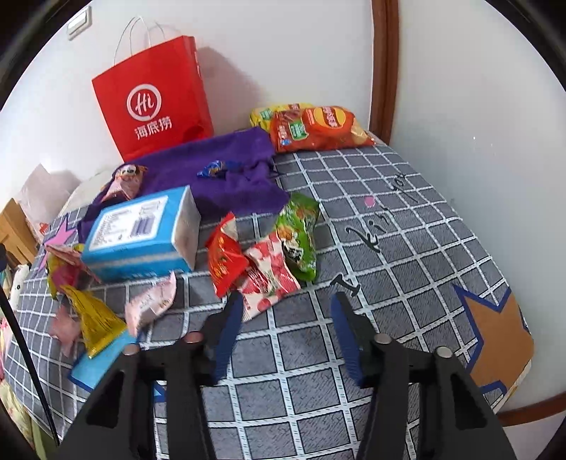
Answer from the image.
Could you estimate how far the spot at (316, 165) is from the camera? It's about 34.8 centimetres away.
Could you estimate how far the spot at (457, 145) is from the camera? It's about 32.2 centimetres away.
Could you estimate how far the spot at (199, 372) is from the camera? It's about 6.1 centimetres away.
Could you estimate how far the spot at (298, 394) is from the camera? It's about 14.1 centimetres away.
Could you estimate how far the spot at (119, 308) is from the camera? It's about 19.3 centimetres away.
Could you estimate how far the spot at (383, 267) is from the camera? It's about 21.1 centimetres away.
